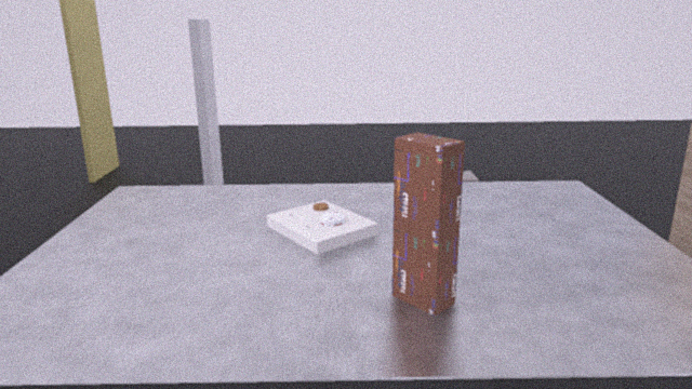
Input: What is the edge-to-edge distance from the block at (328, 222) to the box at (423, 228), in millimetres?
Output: 195 millimetres
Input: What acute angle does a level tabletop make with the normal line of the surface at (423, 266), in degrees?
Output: 0°
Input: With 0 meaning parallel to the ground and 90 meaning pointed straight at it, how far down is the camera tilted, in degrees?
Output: 18°
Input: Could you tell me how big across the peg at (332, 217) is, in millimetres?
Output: 49 millimetres
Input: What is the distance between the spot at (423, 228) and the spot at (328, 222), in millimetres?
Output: 321 millimetres
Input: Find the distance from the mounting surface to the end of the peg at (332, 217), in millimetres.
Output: 11 millimetres
